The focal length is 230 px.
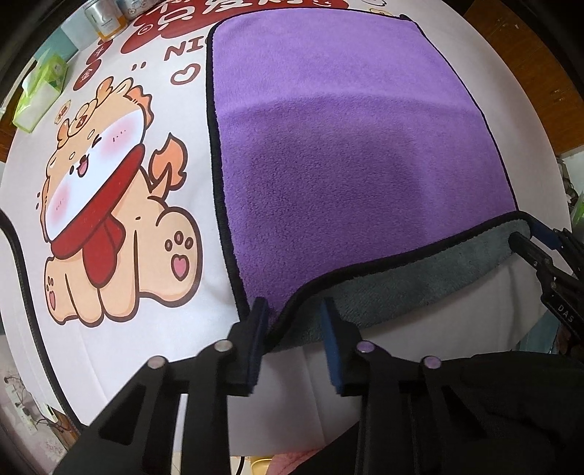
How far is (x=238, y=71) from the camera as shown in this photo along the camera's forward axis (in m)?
0.14

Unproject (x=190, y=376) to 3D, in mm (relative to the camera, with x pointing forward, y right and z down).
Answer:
(65, -36, 46)

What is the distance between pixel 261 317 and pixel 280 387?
0.234 feet

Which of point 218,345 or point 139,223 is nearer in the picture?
point 218,345

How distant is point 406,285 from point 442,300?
0.153ft

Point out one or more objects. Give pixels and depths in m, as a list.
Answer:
- cartoon dog [109,219]: 0.135 m

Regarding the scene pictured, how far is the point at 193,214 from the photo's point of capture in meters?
0.14

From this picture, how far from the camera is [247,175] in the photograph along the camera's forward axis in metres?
0.14

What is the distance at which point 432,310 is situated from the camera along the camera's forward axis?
143 millimetres

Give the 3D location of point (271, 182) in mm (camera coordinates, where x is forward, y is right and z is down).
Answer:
(138, -13, -41)

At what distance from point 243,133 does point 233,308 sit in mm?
118

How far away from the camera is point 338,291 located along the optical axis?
13.3cm

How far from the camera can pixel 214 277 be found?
0.14m

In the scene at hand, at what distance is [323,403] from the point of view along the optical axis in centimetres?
13.6

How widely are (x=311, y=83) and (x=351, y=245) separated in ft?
0.43

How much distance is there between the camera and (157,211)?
0.14 metres

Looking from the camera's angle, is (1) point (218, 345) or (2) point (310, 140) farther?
(2) point (310, 140)
